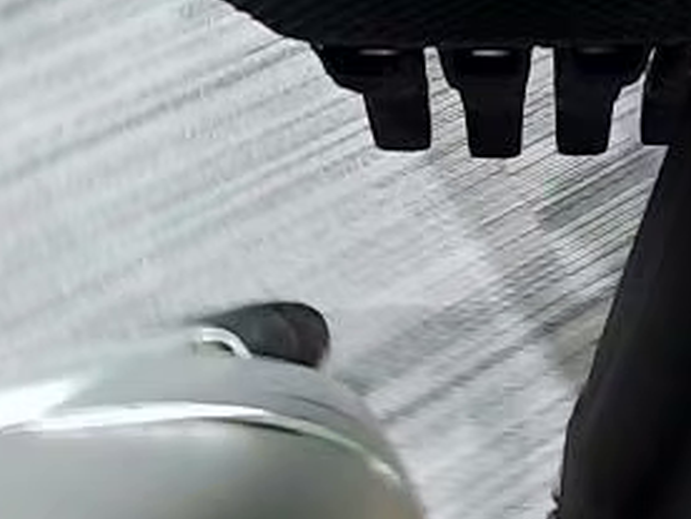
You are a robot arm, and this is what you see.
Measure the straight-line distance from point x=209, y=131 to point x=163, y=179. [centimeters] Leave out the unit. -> 4.9
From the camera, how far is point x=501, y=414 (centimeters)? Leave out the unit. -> 56.8
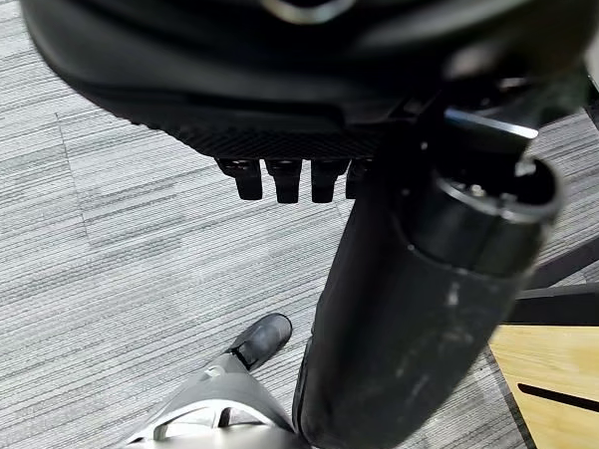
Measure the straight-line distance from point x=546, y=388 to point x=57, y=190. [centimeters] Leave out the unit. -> 95.0
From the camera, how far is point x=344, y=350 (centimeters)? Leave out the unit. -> 6.4
